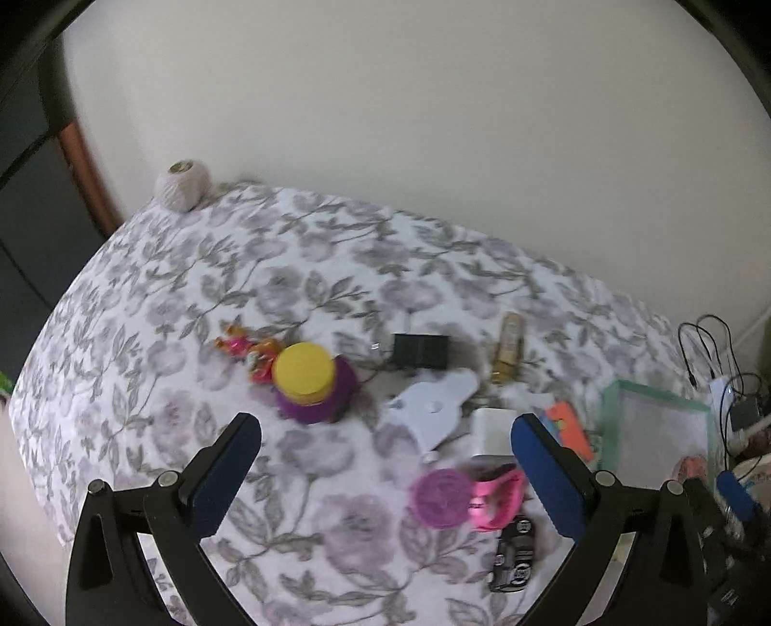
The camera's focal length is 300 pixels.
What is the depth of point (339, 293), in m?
0.33
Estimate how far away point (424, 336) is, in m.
0.25
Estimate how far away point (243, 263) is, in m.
0.35
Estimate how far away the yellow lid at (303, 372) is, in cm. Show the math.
Physical span ≈ 4.7 cm
Endpoints: (303, 342), (303, 405)
Span in pixels = 405 - 342 = 63 px
Depth = focal length × physical span / span in pixels = 300 × 4.7 / 63 = 22.4 cm
